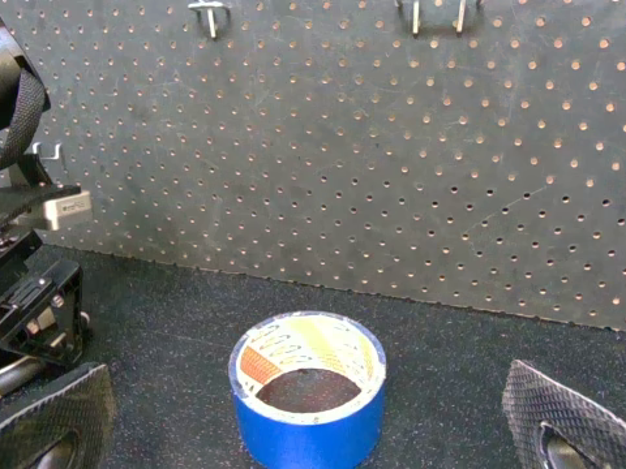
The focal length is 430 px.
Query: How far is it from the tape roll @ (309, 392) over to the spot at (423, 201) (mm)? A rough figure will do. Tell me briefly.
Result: Close to 171 millimeters.
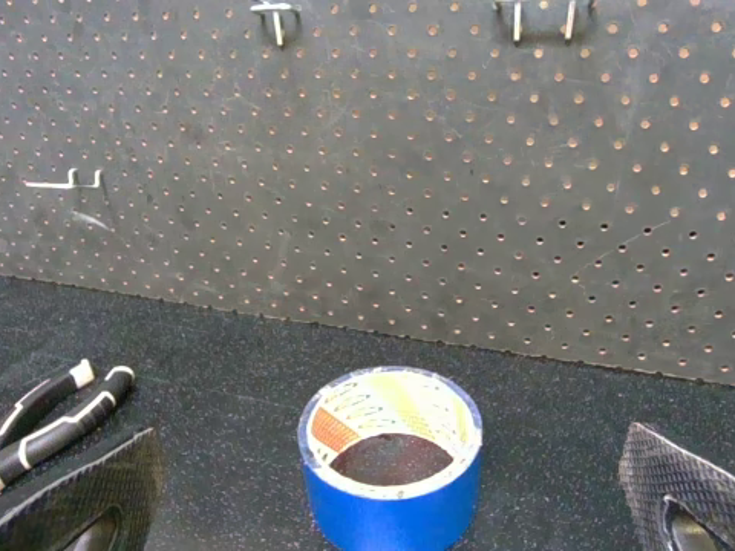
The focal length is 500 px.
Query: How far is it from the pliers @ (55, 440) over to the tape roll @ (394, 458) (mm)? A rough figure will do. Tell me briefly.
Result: Close to 209 millimeters.
